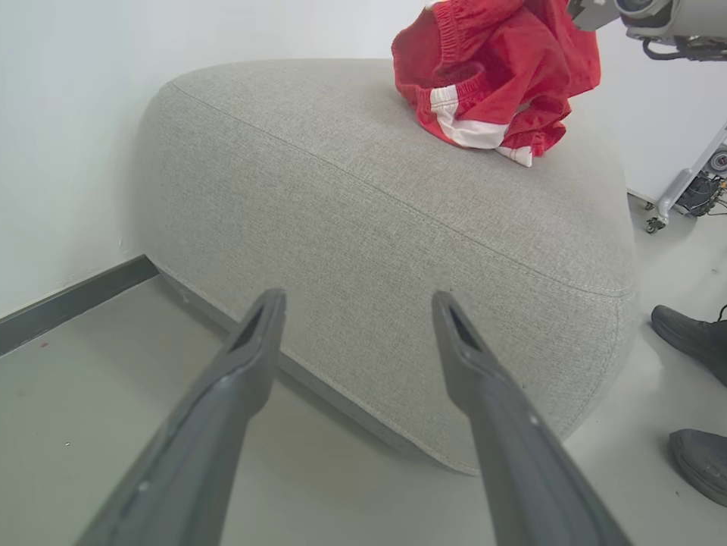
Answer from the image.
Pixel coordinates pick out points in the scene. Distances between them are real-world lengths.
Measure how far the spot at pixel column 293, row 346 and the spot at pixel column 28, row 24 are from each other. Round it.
0.40 m.
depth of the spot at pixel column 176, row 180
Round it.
0.39 m.
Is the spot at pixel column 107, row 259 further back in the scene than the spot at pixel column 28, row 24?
Yes.
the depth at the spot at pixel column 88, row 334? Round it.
0.49 m.
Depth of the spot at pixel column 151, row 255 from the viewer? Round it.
0.47 m.
